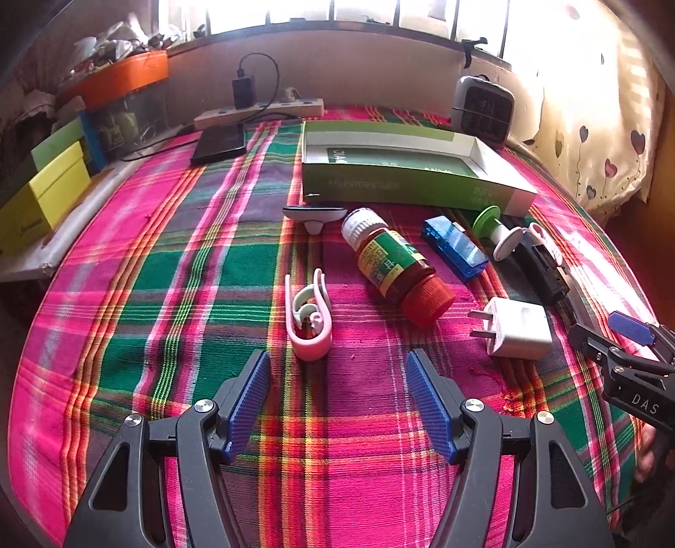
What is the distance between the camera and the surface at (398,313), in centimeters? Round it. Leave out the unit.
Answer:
15
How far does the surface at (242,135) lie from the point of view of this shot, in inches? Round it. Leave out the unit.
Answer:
12
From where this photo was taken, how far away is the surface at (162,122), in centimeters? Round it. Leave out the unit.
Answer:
42
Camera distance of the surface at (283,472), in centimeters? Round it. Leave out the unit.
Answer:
9
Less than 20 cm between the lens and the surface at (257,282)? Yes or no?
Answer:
yes
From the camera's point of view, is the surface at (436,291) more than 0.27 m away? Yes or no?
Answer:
no
